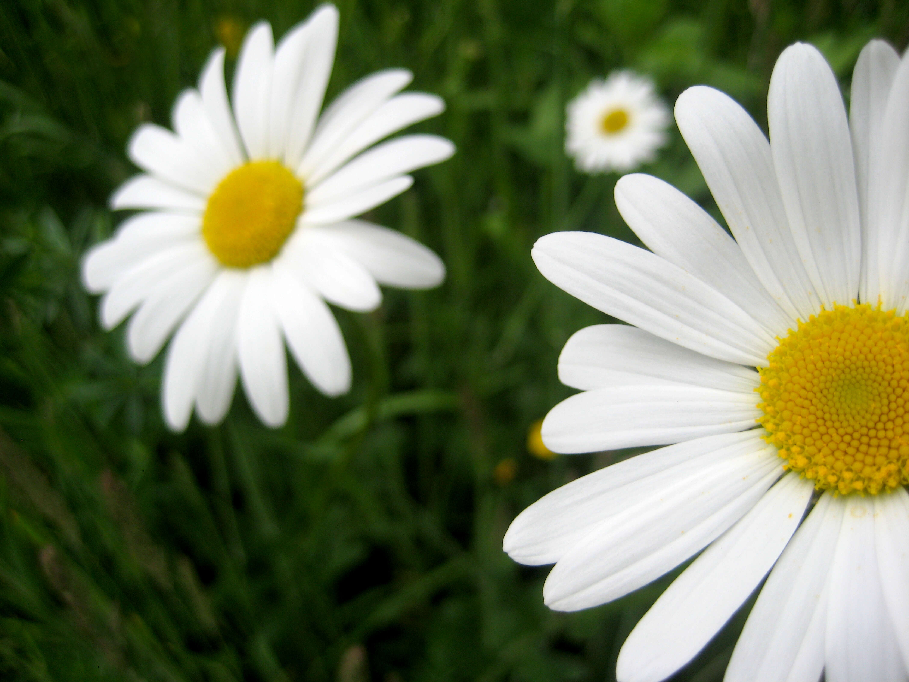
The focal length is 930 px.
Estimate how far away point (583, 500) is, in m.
0.081
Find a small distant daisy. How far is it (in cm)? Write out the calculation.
Position in the image: (615, 124)
Edge pixels: (573, 157), (654, 93)
Span in pixels = sqrt((654 - 573)^2 + (157 - 93)^2) = 103 px
Actual span ≈ 1.9 cm
Depth = focal length * actual span / span in pixels = 930 * 1.9 / 103 = 17.2 cm
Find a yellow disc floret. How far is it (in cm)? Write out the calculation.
Position in the image: (252, 214)
Edge pixels: (219, 260), (285, 167)
Span in pixels = sqrt((285 - 219)^2 + (260 - 167)^2) = 114 px
Actual span ≈ 1.4 cm
Depth = focal length * actual span / span in pixels = 930 * 1.4 / 114 = 11.4 cm
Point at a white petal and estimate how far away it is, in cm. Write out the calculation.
Position in the image: (614, 493)
Edge pixels: (503, 545), (756, 430)
Span in pixels = sqrt((756 - 503)^2 + (545 - 430)^2) = 278 px
Actual span ≈ 2.4 cm
Depth = focal length * actual span / span in pixels = 930 * 2.4 / 278 = 8.0 cm
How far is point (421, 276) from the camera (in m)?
0.105
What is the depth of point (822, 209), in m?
0.083
